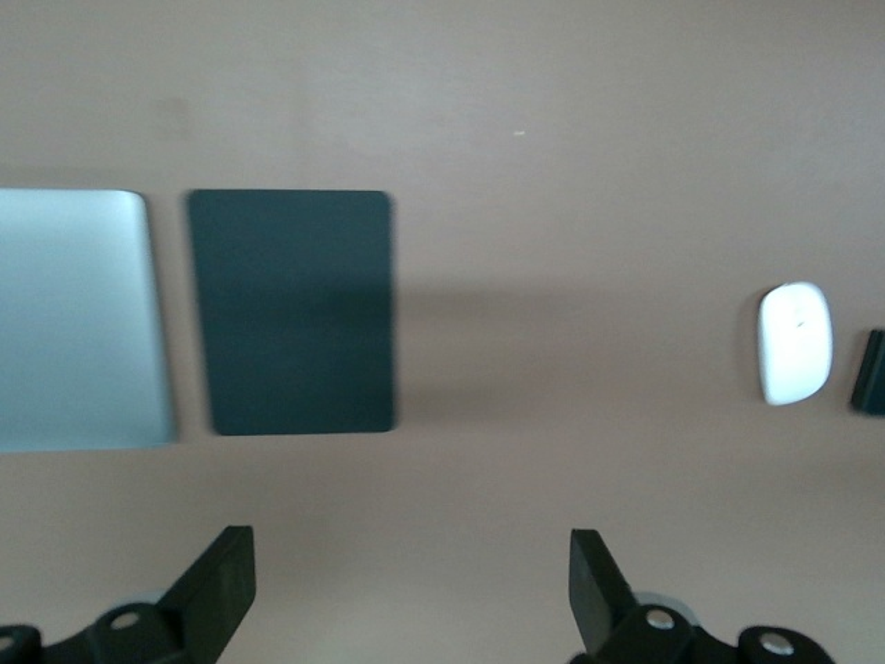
Query: Which sits closer to the frame's right border: the silver laptop or the white mouse?
Result: the white mouse
Query: After exchanging the two side halves of this picture, would the left half contain the silver laptop?
Result: no
Query: In a left-to-right mirrored copy of this picture, which half holds the white mouse: right or left?
Result: left
